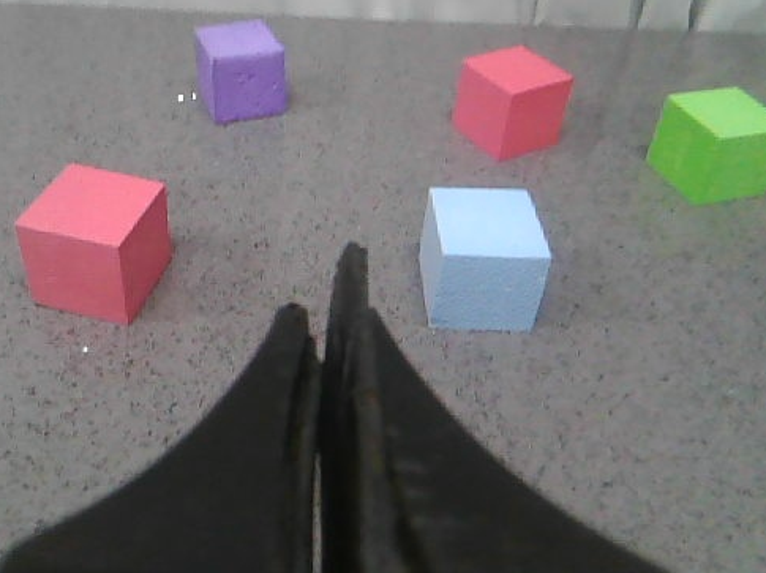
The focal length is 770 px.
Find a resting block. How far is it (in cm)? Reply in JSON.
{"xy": [512, 93], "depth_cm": 55.9}
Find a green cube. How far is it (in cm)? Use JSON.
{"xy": [719, 146], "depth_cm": 52.7}
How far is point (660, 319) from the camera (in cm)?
46.4
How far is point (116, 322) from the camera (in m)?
0.443
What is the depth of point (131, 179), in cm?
45.3
